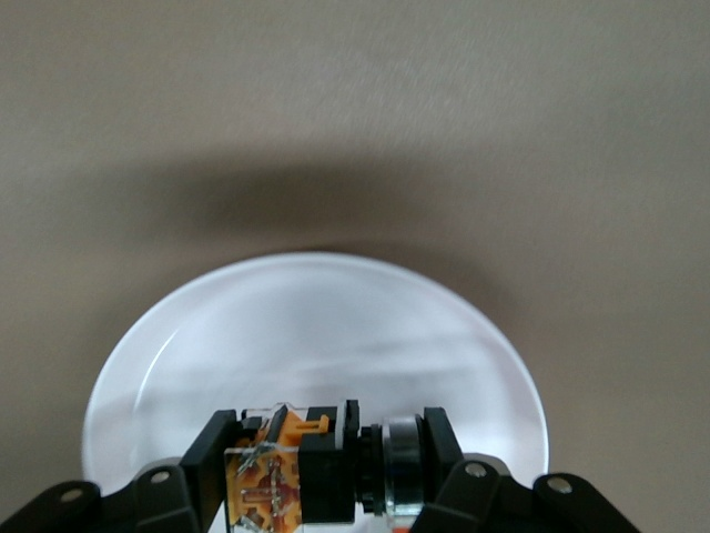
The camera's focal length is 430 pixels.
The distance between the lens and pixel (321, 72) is 5.9 in.
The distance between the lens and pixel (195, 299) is 6.3 in.
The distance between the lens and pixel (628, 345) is 7.1 in.
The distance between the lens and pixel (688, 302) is 6.9 in.
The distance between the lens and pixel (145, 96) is 6.0 in.
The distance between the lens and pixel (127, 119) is 6.0 in.
